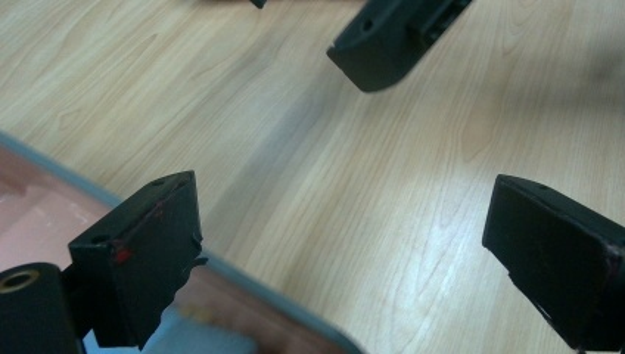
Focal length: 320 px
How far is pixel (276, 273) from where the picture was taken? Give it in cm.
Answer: 20.4
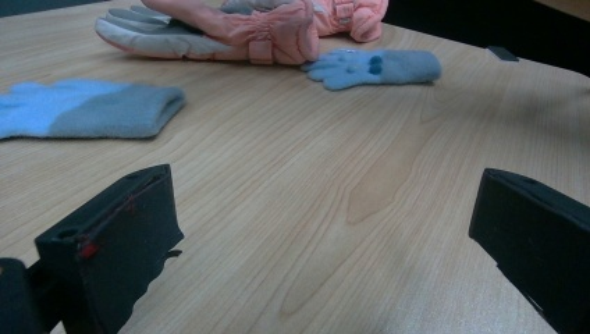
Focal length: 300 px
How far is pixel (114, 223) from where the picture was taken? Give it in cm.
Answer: 6.4
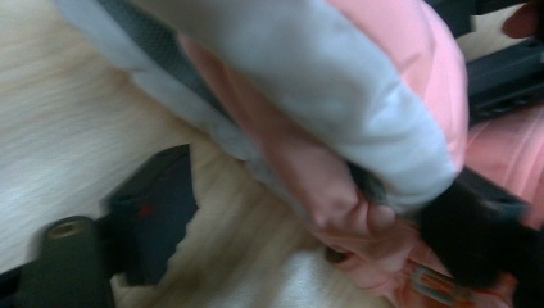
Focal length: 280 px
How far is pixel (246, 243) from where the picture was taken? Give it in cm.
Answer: 11.0
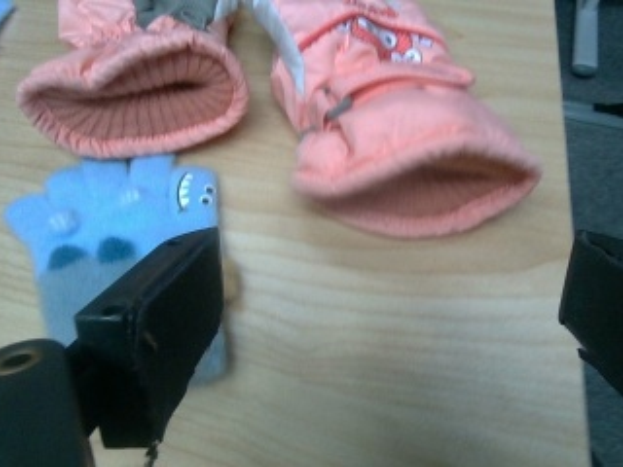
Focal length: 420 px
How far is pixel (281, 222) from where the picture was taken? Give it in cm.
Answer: 19.2
